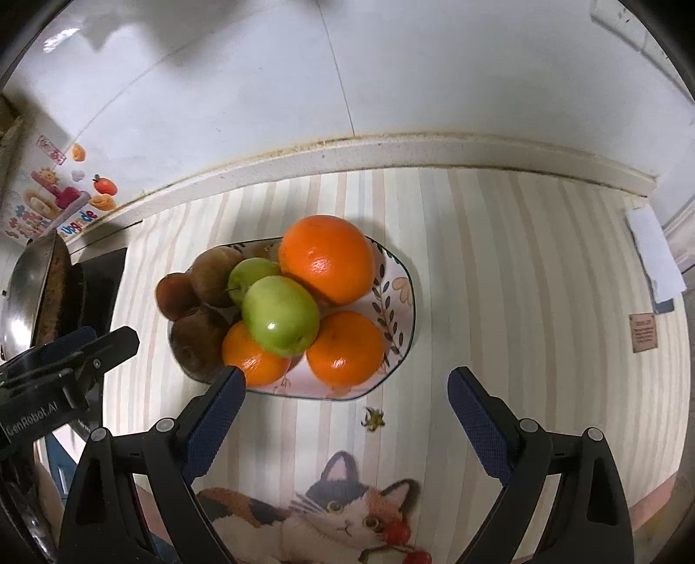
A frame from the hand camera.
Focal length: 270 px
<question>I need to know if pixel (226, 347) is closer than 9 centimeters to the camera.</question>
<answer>no</answer>
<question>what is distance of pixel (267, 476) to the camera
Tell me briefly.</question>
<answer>It's about 22.2 centimeters away.</answer>
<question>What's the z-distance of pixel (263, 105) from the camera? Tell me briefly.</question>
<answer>23.3 centimeters or so.</answer>
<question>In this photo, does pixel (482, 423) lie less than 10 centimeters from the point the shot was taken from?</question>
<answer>yes</answer>
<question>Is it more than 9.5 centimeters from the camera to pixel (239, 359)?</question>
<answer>yes</answer>
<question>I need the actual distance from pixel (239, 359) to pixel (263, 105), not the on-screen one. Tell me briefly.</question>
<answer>Estimated: 26.3 centimeters.</answer>
